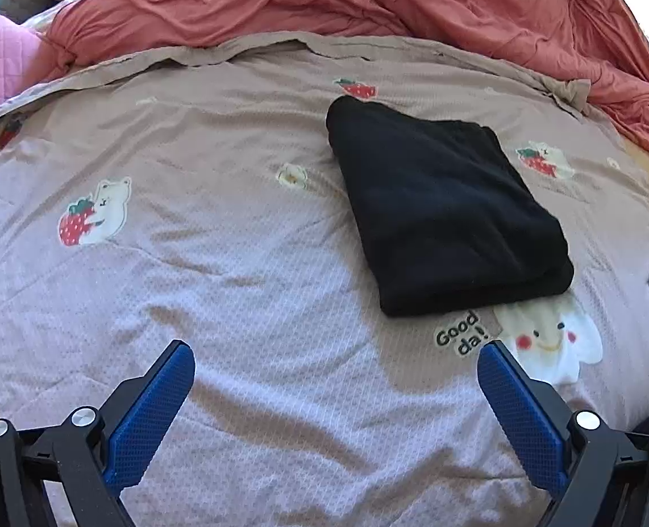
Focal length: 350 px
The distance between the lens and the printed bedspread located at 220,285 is 27 centimeters.
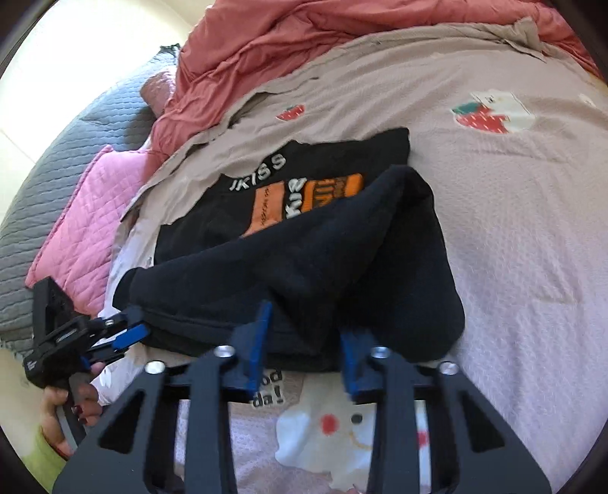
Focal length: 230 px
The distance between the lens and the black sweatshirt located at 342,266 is 10 centimeters.
